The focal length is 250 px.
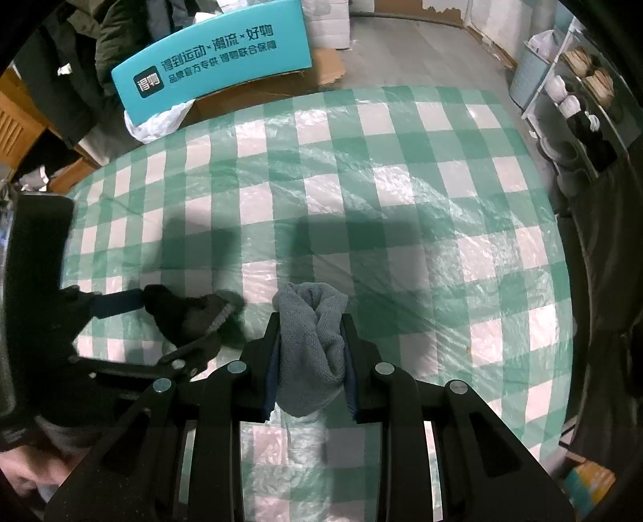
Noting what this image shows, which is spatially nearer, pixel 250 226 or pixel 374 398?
pixel 374 398

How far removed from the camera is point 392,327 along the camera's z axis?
6.85 inches

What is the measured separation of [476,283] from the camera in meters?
0.17

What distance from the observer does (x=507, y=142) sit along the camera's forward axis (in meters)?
0.17

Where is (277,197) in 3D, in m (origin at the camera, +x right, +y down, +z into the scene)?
(-0.029, -0.054, 0.208)

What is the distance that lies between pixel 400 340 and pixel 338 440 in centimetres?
9.2

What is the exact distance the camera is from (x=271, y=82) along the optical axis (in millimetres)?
346

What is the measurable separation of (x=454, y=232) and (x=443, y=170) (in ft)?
0.19

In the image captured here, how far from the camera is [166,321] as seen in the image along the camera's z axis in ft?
0.53

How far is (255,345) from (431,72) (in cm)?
108.0

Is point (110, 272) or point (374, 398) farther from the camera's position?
point (110, 272)

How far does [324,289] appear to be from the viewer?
0.13 m

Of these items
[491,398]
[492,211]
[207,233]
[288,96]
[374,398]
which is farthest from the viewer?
[288,96]

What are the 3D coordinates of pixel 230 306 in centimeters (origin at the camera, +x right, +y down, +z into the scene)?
(-5.8, 3.4, 17.1)

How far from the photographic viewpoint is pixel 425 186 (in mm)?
187

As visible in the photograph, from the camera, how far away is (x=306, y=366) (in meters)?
0.09

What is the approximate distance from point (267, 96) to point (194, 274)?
35.8cm
